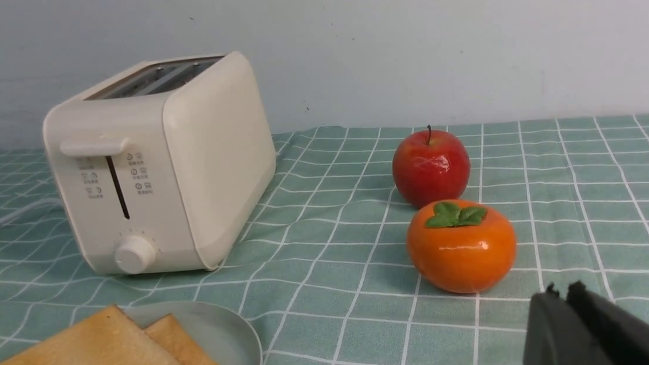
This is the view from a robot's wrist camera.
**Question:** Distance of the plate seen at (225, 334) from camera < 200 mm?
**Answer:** No.

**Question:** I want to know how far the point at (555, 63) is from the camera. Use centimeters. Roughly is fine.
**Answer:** 70 cm from the camera.

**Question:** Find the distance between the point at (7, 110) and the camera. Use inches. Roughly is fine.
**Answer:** I'd say 39 in.

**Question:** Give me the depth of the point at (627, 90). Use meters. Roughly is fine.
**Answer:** Looks like 0.69 m.

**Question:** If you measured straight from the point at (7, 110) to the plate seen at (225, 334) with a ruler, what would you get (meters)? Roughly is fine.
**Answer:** I'd say 0.80 m.

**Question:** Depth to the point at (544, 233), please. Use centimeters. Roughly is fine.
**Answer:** That's 47 cm.

